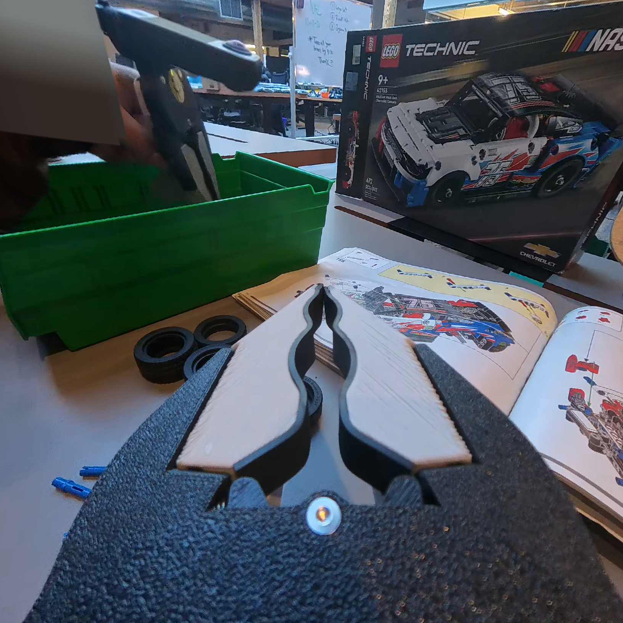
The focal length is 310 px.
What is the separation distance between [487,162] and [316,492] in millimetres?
471

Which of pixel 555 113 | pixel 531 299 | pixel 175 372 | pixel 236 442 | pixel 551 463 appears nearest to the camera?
pixel 236 442

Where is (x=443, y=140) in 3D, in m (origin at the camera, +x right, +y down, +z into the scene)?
(0.204, -0.260, 0.466)

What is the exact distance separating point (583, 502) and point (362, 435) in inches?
6.33

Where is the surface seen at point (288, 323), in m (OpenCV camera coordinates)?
(-0.008, 0.004, 0.108)

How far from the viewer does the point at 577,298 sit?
1.169 ft

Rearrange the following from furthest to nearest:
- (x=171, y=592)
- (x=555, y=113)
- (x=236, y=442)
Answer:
(x=555, y=113) → (x=236, y=442) → (x=171, y=592)

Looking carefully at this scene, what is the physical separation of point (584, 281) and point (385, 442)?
0.465 m

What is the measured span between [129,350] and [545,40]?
0.537 metres

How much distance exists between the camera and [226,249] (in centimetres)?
30.3

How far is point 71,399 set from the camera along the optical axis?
0.731ft

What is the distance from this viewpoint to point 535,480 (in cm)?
5.8

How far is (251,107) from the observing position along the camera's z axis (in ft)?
10.858

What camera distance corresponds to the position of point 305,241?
0.359 meters

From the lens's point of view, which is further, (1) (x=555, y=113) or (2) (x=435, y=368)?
(1) (x=555, y=113)

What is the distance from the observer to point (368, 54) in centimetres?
51.6

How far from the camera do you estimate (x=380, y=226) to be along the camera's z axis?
20.43 inches

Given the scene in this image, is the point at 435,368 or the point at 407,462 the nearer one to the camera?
the point at 407,462

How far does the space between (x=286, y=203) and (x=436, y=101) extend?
1.069 feet

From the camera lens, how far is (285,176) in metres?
0.399

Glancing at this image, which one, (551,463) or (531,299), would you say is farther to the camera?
(531,299)

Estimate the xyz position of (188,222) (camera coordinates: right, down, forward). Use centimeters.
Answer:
(-10.1, -7.4, 26.5)
